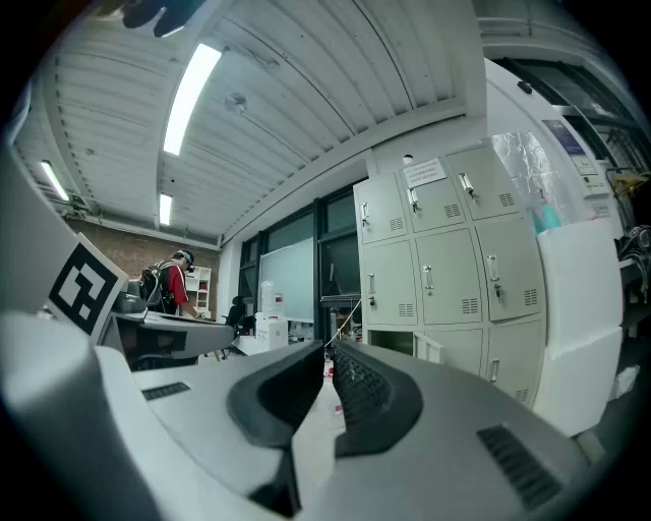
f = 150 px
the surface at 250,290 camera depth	3205 millimeters
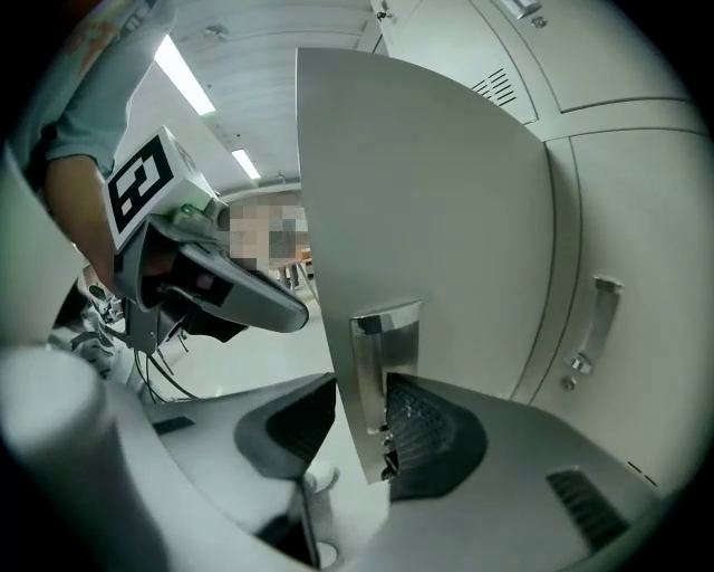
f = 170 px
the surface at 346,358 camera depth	96 millimeters
